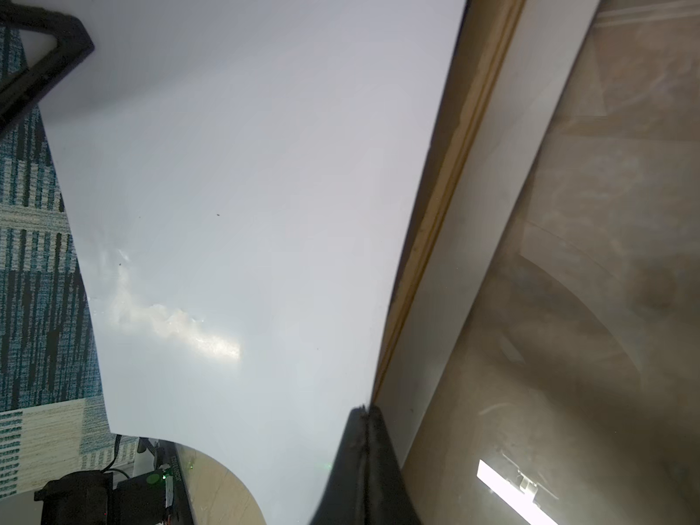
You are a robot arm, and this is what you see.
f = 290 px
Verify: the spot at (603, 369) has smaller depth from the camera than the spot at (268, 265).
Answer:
yes
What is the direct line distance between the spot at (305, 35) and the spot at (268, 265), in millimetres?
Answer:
~87 mm
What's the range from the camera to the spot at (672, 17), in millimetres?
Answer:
~81 mm
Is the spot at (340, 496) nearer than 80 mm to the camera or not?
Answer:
yes
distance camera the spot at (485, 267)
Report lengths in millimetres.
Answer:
~118 mm
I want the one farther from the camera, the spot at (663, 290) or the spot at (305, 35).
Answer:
the spot at (305, 35)
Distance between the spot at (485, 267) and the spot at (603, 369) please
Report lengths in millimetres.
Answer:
~48 mm
